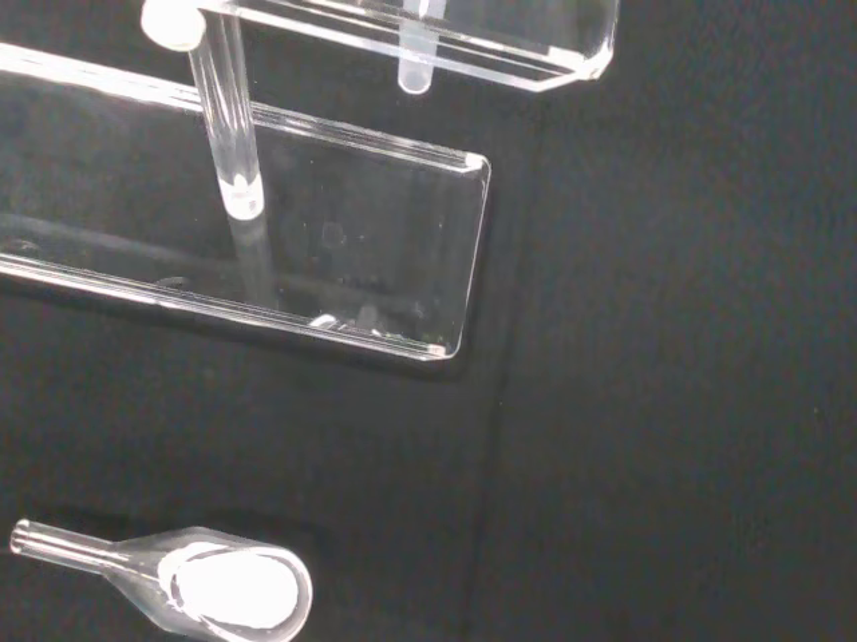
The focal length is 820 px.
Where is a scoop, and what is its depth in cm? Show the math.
Position in the image: (200, 590)
Edges: (10, 537), (309, 609)
Size in pixels = √((309 − 10)² + (609 − 537)²) = 308 px
Physical size ≈ 10.6 cm
Distance from the camera = focal length × physical size / size in pixels = 820 × 10.6 / 308 = 28.2 cm
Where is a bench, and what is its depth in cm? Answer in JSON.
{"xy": [670, 401], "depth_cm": 34.5}
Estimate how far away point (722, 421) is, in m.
0.345
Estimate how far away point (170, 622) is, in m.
0.282
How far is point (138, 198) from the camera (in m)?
0.338
